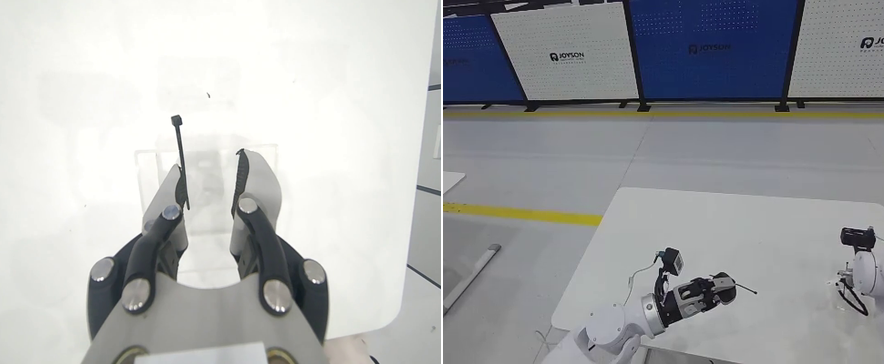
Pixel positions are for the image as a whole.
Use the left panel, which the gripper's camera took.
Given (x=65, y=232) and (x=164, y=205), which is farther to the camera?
(x=65, y=232)

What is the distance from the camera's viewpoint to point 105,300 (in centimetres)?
6.6

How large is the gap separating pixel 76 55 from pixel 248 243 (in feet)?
0.578

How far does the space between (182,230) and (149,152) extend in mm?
91

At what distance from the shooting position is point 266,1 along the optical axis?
12.5 cm

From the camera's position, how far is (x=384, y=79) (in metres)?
0.147

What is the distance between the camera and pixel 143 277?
6.4cm

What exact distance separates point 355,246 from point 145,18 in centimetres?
28.5

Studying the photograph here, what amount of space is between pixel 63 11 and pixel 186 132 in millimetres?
119

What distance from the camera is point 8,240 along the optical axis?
171 millimetres

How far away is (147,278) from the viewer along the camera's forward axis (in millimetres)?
64

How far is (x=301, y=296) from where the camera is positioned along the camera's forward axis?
2.69 inches

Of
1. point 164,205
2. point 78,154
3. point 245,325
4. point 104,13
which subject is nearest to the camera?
point 245,325

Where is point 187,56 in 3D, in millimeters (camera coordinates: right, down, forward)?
(-26, -99, 133)

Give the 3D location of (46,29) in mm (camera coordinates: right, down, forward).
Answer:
(-125, -110, 122)

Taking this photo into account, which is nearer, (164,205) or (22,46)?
(164,205)

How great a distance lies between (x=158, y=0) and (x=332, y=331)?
14.83 inches

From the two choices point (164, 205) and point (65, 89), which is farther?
point (65, 89)

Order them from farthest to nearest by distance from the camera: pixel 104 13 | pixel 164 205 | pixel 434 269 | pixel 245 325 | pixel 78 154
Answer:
1. pixel 434 269
2. pixel 78 154
3. pixel 104 13
4. pixel 164 205
5. pixel 245 325

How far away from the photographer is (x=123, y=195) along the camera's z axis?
0.543 ft

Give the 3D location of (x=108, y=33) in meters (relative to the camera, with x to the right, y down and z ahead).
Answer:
(-0.083, -0.110, 0.125)

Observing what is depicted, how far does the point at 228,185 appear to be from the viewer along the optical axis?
6.65 inches

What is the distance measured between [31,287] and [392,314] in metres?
0.400
